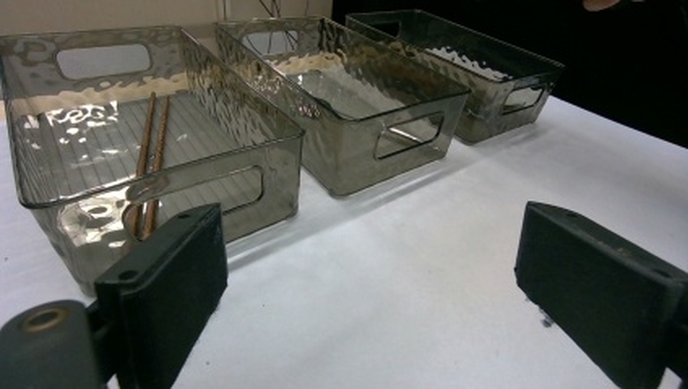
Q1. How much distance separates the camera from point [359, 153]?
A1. Point [359, 153] sits about 0.283 meters away.

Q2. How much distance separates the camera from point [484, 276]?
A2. Point [484, 276] sits about 0.257 meters away.

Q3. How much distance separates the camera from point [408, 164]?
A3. Point [408, 164] sits about 0.338 meters away.

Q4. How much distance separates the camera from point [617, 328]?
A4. Point [617, 328] sits about 0.069 meters away.

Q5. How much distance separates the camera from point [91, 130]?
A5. Point [91, 130] sits about 0.340 meters away.

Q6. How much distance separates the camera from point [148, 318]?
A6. Point [148, 318] sits about 0.061 meters away.

